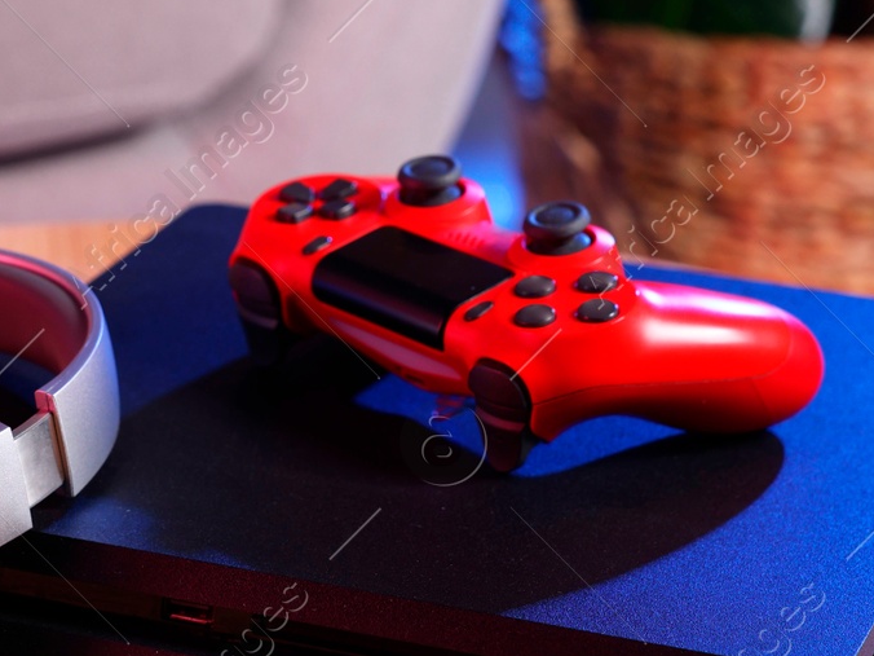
how big is the red game controller located at (511,311) lengthwise
=> 0.143 m
